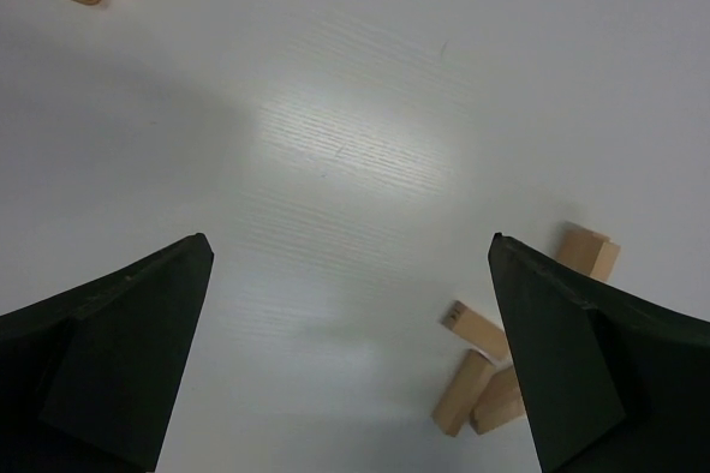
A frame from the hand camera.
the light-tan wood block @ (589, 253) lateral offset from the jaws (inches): right: 8.2
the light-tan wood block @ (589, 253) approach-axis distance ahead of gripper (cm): 14.3
